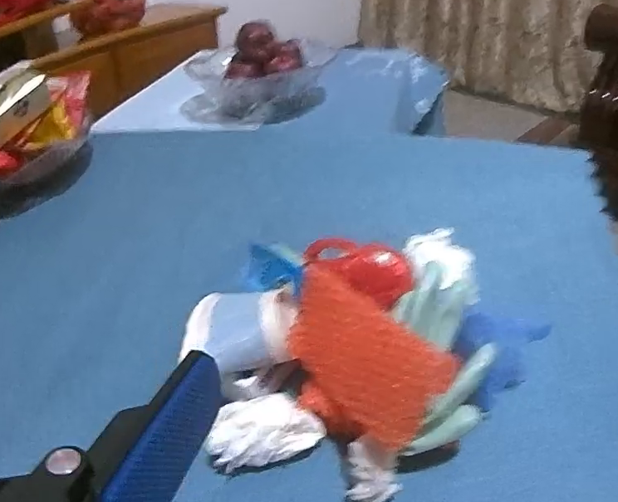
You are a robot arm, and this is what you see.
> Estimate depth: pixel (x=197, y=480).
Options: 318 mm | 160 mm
318 mm
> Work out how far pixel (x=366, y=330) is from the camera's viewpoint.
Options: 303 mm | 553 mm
303 mm
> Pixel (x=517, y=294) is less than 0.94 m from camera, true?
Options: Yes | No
Yes
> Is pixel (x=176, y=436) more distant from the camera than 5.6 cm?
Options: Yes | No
Yes
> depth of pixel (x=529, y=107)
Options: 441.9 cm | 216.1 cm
216.1 cm
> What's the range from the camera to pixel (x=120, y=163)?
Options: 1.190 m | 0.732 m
0.732 m
